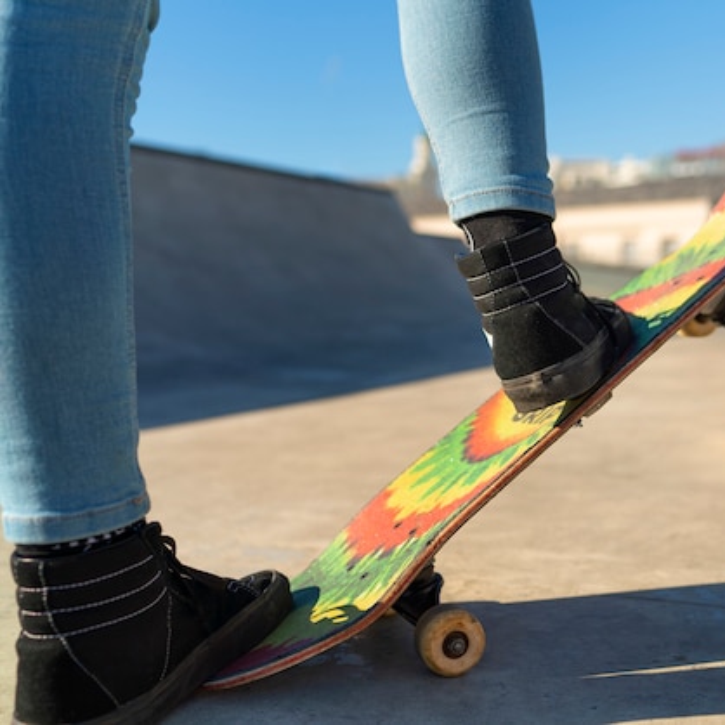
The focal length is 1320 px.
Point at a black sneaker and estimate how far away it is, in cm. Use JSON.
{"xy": [542, 321], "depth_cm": 106.9}
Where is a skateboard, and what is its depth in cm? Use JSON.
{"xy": [514, 436], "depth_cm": 116.5}
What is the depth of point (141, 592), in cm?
96.8
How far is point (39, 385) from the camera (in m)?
0.906
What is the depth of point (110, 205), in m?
0.932
